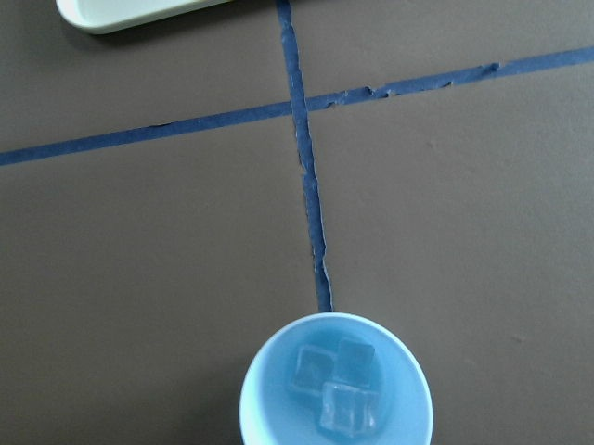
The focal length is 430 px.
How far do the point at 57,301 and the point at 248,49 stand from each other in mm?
212

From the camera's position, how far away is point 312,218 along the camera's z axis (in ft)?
0.89

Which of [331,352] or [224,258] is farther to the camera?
[224,258]

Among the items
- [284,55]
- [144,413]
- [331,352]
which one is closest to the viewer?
[331,352]

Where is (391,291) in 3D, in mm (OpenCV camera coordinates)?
(56, 43, 259)

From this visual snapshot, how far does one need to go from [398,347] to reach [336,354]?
4.5 centimetres

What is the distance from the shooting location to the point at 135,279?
278mm

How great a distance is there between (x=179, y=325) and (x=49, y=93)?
19.4 cm

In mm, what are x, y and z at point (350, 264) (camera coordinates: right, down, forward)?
(32, 27, 264)

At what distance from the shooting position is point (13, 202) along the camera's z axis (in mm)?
297

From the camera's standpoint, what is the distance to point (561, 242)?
0.25m

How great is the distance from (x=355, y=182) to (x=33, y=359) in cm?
23.6

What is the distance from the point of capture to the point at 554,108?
266 millimetres

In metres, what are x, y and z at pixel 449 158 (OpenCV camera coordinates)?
(0.095, -0.039, 0.268)

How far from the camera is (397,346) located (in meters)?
0.21

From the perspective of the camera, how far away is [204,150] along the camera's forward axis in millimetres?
288

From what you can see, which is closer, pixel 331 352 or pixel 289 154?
pixel 331 352

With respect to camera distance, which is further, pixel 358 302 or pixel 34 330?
pixel 34 330

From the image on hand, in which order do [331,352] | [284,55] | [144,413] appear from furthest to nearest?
[284,55] → [144,413] → [331,352]

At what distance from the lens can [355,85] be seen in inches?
11.14

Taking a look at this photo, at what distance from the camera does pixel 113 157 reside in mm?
294

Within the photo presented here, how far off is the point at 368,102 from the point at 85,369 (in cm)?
25.0

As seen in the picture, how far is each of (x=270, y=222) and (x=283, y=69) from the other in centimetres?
10.5
